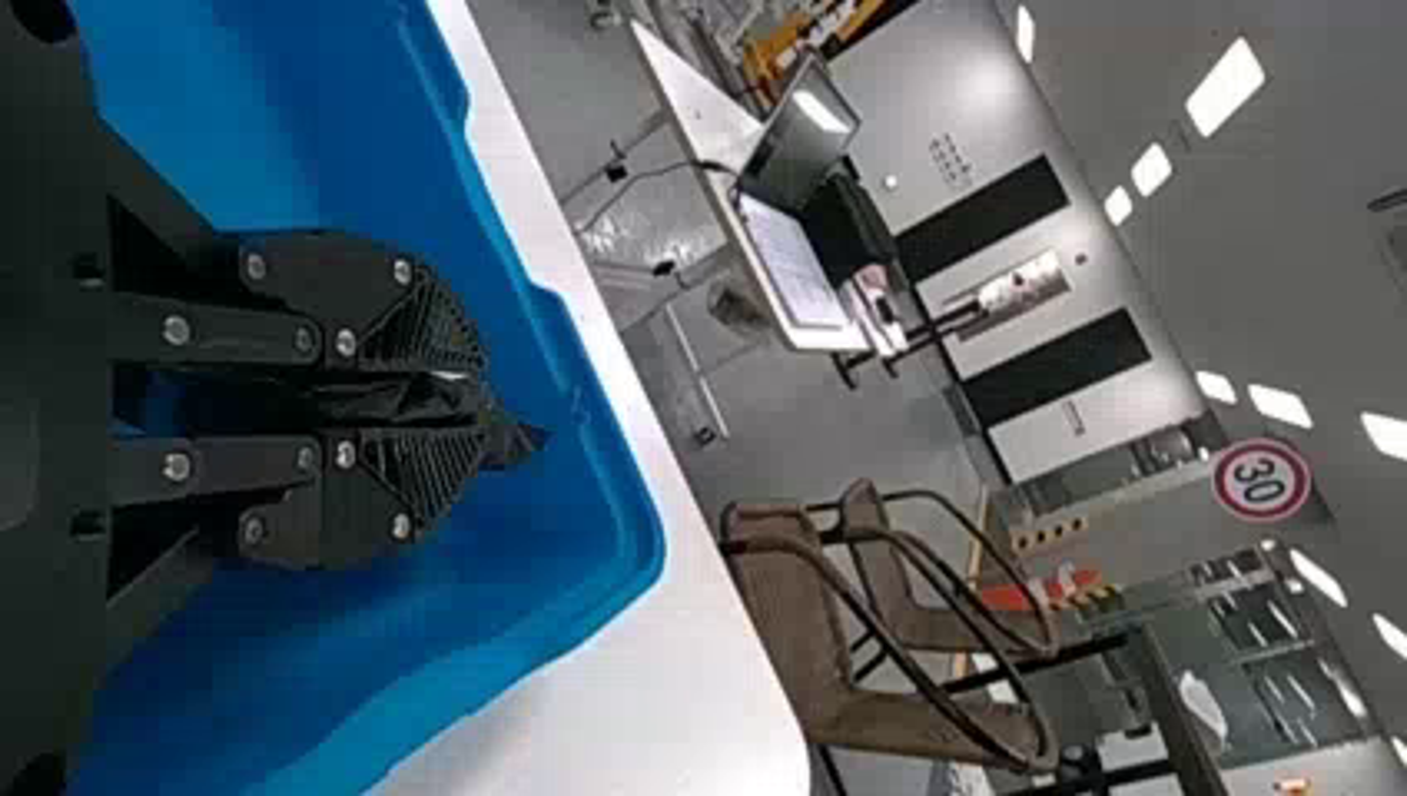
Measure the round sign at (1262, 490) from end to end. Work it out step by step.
Actual span ≈ 47.8 cm
Opposite edges: (1262, 439), (1262, 522)
Span in the image = 522 − 439 = 83 px
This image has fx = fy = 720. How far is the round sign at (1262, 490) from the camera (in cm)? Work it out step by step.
Distance from the camera = focal length × actual span ÷ span in the image = 720 × 47.8 ÷ 83 = 414.7 cm
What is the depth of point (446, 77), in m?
0.292
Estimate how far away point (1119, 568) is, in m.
7.187
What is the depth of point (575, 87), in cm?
289.0
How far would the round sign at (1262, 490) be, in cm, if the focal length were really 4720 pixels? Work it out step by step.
Distance from the camera = focal length × actual span ÷ span in the image = 4720 × 47.8 ÷ 83 = 2718.3 cm
